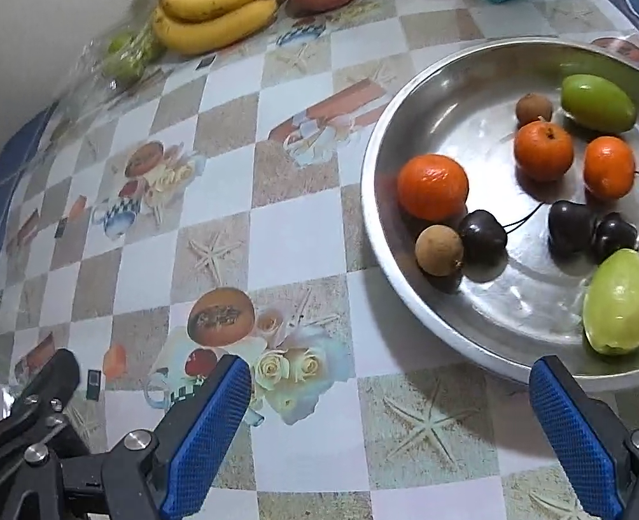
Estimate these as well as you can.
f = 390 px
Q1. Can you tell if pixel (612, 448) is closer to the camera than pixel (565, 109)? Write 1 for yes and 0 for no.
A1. 1

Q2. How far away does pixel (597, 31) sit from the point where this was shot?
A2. 23.6 cm

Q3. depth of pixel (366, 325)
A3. 21.4 cm

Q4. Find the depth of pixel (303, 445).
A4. 19.9 cm

